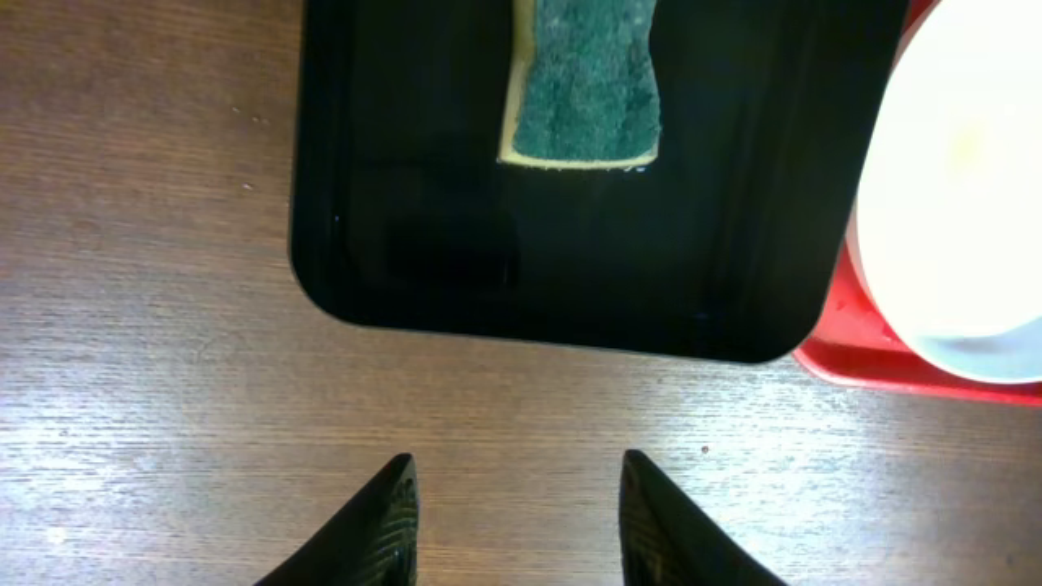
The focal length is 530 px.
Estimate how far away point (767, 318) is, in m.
0.214
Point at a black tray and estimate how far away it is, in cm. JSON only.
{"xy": [663, 259], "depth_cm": 22.2}
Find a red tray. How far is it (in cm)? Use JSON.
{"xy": [852, 352], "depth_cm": 24.1}
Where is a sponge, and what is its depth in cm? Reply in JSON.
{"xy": [580, 119], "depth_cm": 17.5}
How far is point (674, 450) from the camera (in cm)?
24.9
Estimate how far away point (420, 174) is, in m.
0.202
